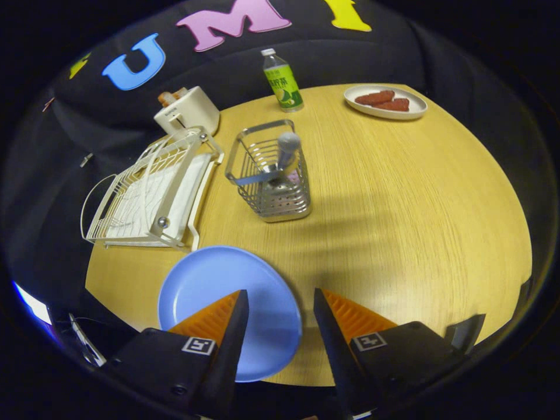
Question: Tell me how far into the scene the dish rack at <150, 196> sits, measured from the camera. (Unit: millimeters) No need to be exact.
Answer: 392 millimeters.

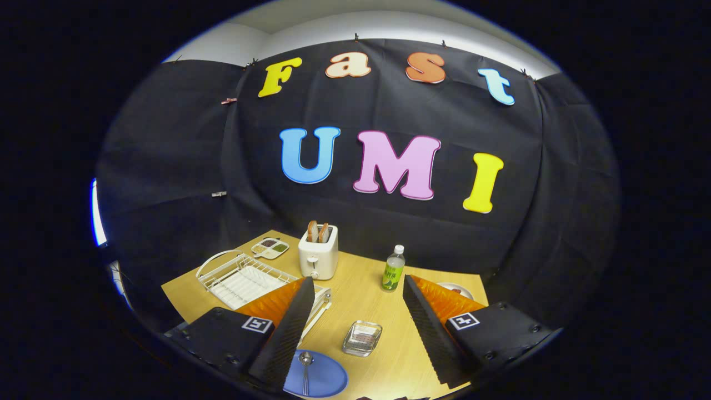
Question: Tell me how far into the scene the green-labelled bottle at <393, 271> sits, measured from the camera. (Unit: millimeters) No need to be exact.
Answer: 531 millimeters.

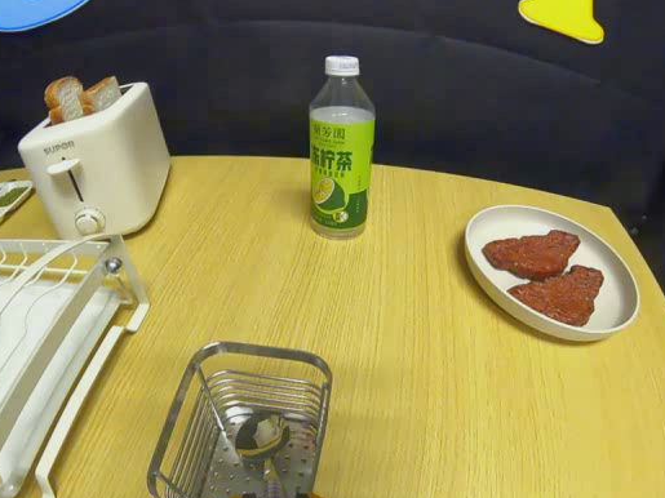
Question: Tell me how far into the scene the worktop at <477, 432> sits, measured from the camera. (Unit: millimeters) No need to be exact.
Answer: 262 millimeters.

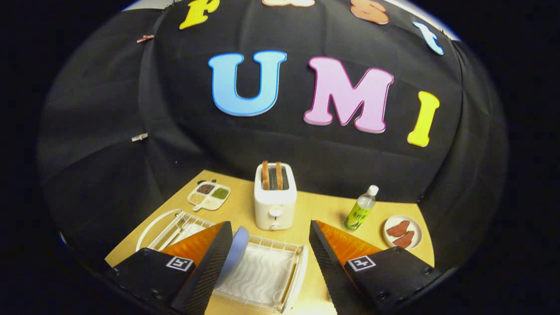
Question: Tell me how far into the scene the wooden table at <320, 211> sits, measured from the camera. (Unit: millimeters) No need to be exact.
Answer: 568 millimeters.

